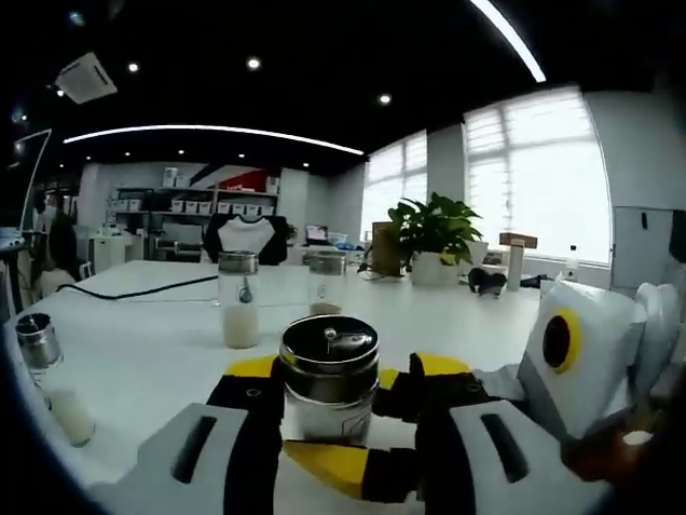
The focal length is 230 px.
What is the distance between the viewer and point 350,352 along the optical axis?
96mm

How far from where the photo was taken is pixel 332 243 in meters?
3.60

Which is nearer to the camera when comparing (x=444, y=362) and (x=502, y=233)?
(x=444, y=362)

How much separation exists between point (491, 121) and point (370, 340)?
116.05 inches

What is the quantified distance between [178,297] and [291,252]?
2.51 metres

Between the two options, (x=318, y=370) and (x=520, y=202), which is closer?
(x=318, y=370)

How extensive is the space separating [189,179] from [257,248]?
15.425 feet

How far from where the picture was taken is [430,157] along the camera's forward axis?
2754mm

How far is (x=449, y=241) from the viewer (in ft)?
2.55

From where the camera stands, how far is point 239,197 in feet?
15.03

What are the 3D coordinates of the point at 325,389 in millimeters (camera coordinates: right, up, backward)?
(-8, -57, -87)

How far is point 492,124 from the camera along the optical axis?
1.86 m

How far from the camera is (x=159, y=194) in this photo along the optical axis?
8.543ft

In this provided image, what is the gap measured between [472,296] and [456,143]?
2504mm

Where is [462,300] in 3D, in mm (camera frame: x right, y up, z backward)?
(355, -130, -602)

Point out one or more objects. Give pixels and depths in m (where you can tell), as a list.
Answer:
- upright seasoning bottle (327,380): 0.086 m
- table (149,361)

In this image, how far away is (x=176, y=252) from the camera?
3.14 meters

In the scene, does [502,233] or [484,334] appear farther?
[502,233]
